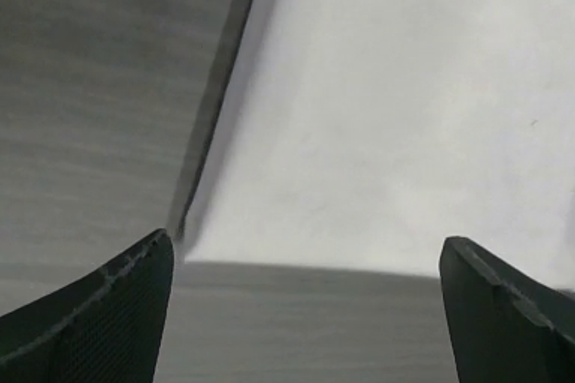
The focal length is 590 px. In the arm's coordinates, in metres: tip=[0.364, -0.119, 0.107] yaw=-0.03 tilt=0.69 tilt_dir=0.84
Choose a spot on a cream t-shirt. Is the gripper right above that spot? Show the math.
Cream t-shirt: pixel (473, 93)
Going straight down, the gripper lands at: (197, 142)
Offset right in the picture ≈ 0.134 m
Offset up in the picture ≈ 0.004 m
Picture right, in the arm's axes = (cos(yaw), sin(yaw)) = (cos(-0.03), sin(-0.03)) = (1.000, -0.030)
Picture up, in the arm's axes = (-sin(yaw), cos(yaw)) = (0.030, 1.000)
Move = offset right × picture right + offset up × picture up = 0.134 × (1.000, -0.030) + 0.004 × (0.030, 1.000) = (0.134, 0.000) m
New position = tip + move = (0.364, -0.119) + (0.134, 0.000) = (0.498, -0.119) m
Length of the move = √(0.134² + 0.000²) = 0.134 m
Lined up (within 0.02 m)? 0.134 ≥ 0.02, so no
